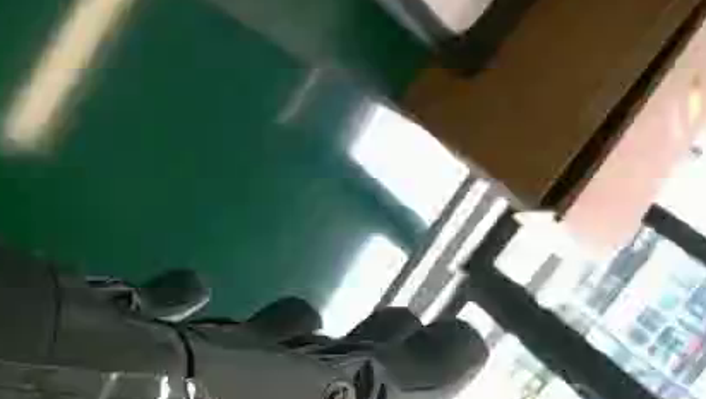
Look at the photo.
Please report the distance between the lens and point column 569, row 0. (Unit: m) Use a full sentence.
The range from the camera to point column 569, row 0 is 0.439 meters.
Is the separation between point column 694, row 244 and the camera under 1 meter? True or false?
false
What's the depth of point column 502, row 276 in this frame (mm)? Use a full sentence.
Measured from the camera, point column 502, row 276 is 2938 millimeters away.
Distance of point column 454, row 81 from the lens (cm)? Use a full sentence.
Seen from the camera, point column 454, row 81 lies at a depth of 46.5 centimeters.
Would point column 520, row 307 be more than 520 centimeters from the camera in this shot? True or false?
false
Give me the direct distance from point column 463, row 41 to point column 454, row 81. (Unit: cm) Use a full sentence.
Between point column 463, row 41 and point column 454, row 81, the distance is 4.6 centimeters.
